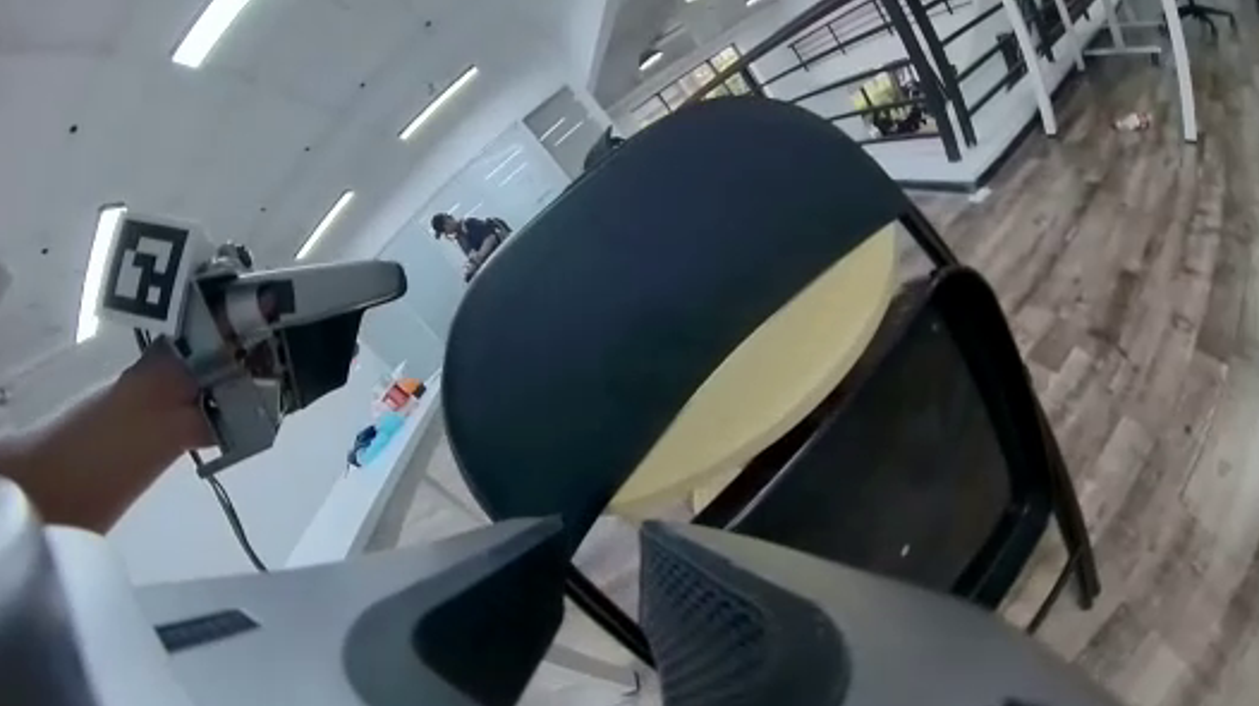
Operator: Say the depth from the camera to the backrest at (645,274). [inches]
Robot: Approximately 10.4 inches.
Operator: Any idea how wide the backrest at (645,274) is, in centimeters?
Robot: roughly 17.5 centimeters
